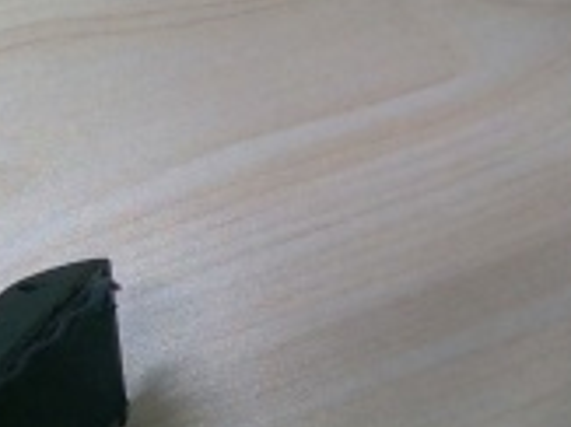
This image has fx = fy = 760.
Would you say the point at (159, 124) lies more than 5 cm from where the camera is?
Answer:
Yep
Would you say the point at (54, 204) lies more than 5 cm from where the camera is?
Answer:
Yep
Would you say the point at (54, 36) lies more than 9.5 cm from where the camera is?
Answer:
Yep
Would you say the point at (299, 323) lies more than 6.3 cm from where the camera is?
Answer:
Yep
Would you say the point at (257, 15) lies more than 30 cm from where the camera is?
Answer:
Nope
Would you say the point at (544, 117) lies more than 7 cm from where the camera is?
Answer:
Yep
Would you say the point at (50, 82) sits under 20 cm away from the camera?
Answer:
Yep
